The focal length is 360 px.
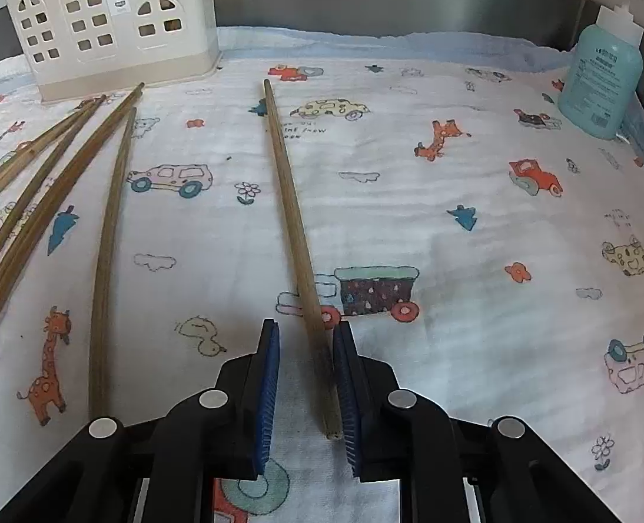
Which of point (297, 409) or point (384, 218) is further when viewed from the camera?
point (384, 218)

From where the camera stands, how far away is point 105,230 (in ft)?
0.52

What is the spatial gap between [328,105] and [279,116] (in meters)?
0.04

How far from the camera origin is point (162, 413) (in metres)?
0.11

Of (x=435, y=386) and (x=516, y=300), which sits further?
(x=516, y=300)

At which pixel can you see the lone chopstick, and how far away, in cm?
(294, 229), 16.1 cm

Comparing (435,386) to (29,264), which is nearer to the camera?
(435,386)

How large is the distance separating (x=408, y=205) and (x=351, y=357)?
0.10m

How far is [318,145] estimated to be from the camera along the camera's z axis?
0.20m

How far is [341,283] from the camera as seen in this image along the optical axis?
14.7 cm

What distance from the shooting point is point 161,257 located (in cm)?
15.3

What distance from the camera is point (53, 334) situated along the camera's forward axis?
0.12 m

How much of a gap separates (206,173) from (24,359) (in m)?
0.14

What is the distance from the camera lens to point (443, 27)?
0.33m

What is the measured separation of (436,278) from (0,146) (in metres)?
0.36

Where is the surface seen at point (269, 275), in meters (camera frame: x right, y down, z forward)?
(-0.021, 0.006, 0.149)

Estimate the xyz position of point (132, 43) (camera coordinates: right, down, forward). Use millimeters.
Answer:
(-152, -176, 224)

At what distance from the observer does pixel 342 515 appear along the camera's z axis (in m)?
0.09
